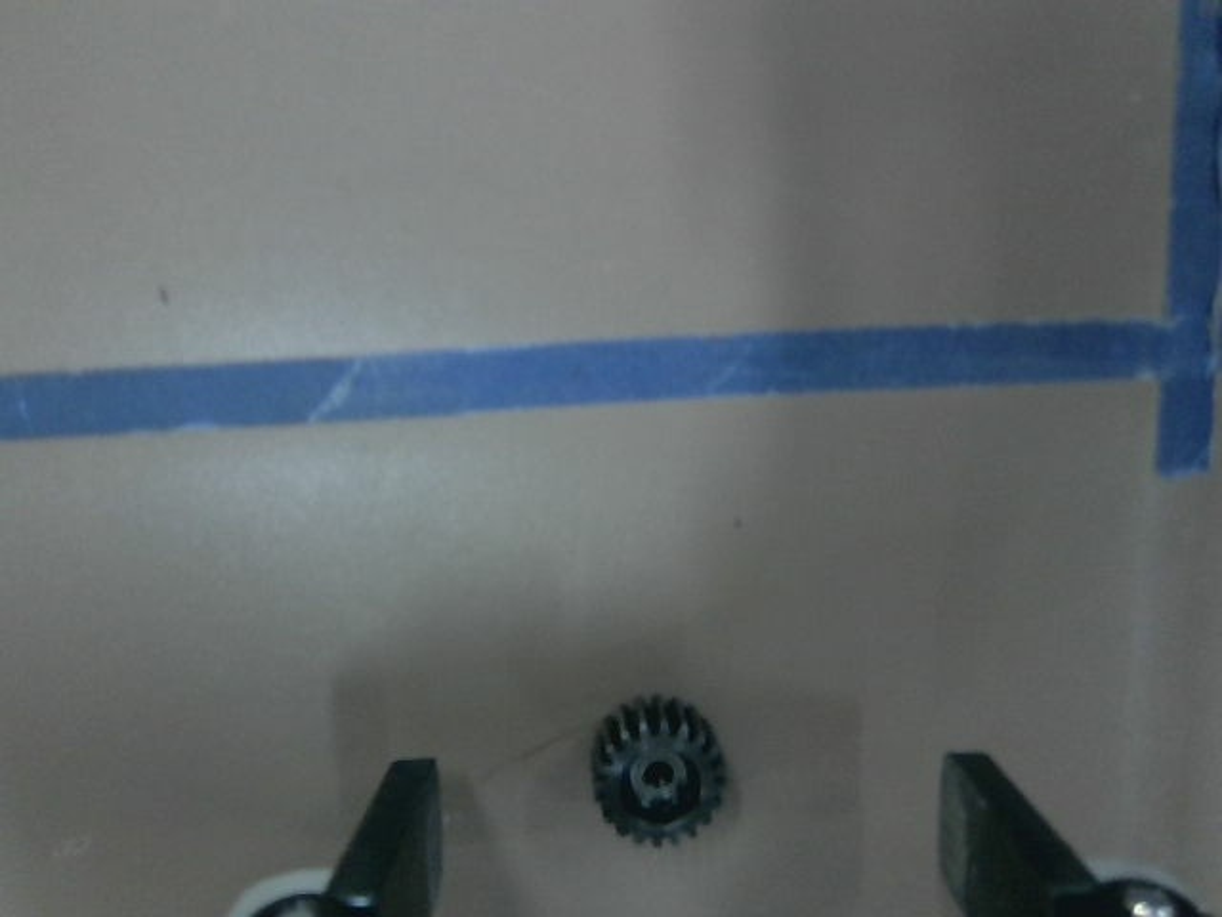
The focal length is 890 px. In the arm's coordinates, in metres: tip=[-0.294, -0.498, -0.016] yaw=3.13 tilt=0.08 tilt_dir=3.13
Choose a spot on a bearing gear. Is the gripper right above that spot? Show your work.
Bearing gear: pixel (659, 763)
Where the gripper would land: (684, 779)
Gap right in the image ≈ -0.005 m
Gap up in the image ≈ 0.009 m
Image right, in the arm's axes = (cos(yaw), sin(yaw)) = (cos(3.13), sin(3.13)) = (-1.000, 0.012)
Image up, in the arm's axes = (-sin(yaw), cos(yaw)) = (-0.012, -1.000)
Move = gap right × image right + gap up × image up = -0.005 × (-1.000, 0.012) + 0.009 × (-0.012, -1.000) = (0.005, -0.009) m
Target = tip + move = (-0.294, -0.498) + (0.005, -0.009) = (-0.289, -0.507) m
Length of the move = √(0.005² + (-0.009)²) = 0.010 m
Lined up (within 0.02 m)? 0.010 < 0.02, so yes
